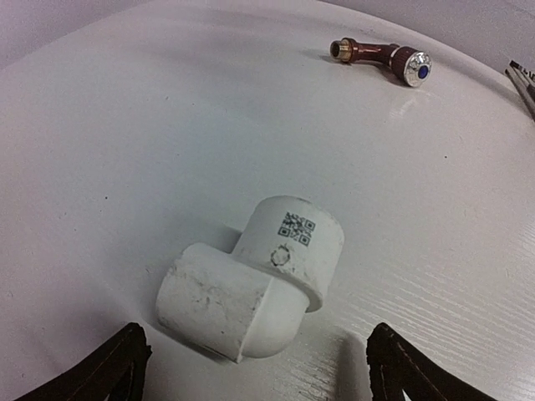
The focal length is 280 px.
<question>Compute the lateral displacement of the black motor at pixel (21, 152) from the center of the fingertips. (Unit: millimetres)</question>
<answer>I can't answer that: there isn't a black motor in the photo.</answer>
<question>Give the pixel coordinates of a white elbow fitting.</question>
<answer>(250, 275)</answer>
